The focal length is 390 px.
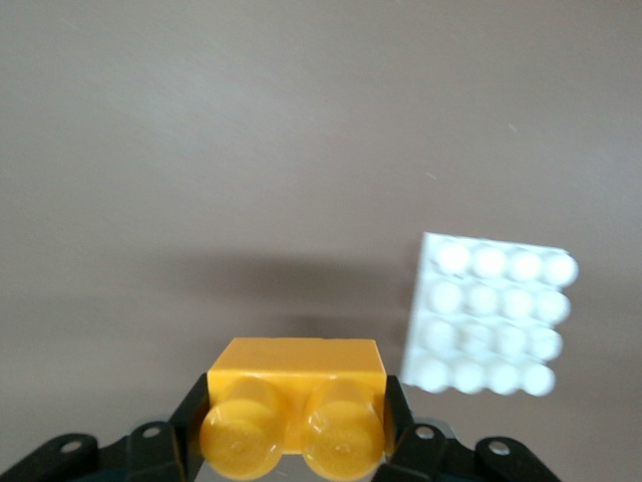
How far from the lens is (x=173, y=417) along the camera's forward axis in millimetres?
123

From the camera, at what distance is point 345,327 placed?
0.31 m

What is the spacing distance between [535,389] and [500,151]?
0.20m

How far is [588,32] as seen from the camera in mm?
309

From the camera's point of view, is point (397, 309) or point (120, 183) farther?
point (397, 309)

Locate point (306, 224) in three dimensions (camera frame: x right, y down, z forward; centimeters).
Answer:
(-1.3, -1.6, 29.6)

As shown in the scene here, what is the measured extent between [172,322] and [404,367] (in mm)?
191

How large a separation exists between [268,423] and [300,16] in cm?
26.5

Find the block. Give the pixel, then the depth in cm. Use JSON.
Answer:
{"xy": [296, 376], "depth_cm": 13.4}

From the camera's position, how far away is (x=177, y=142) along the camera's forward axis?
10.72 inches

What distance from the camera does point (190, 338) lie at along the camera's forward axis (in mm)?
294

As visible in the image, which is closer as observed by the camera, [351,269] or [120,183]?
[120,183]

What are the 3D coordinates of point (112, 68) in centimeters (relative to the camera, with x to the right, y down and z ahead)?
(-14.2, -11.9, 25.9)

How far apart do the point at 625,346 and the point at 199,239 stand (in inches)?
15.50

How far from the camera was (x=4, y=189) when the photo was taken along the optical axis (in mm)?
259

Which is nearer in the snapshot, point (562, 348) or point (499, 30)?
point (499, 30)

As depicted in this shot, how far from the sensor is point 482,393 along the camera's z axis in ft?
1.13

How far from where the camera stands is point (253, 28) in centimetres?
26.9
